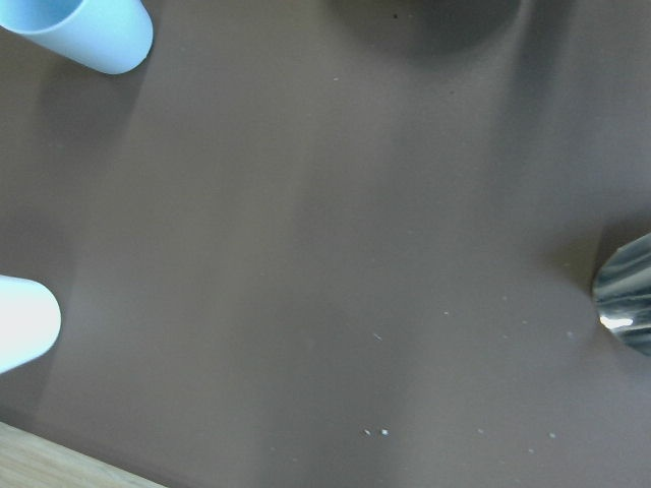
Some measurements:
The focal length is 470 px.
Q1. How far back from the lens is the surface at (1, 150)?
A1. The surface at (1, 150) has a depth from the camera of 353 mm.

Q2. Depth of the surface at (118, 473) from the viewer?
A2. The camera is separated from the surface at (118, 473) by 324 mm.

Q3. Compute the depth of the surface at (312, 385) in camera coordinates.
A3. Seen from the camera, the surface at (312, 385) lies at a depth of 312 mm.

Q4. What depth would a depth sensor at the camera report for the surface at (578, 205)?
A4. Measured from the camera, the surface at (578, 205) is 297 mm away.

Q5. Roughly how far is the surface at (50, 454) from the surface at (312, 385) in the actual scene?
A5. The surface at (50, 454) and the surface at (312, 385) sit about 196 mm from each other.

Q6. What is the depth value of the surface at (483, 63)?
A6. The surface at (483, 63) is at a depth of 310 mm.

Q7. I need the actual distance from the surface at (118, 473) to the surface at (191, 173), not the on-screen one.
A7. From the surface at (118, 473) to the surface at (191, 173) it is 214 mm.

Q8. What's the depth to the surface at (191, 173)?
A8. The estimated depth of the surface at (191, 173) from the camera is 332 mm.

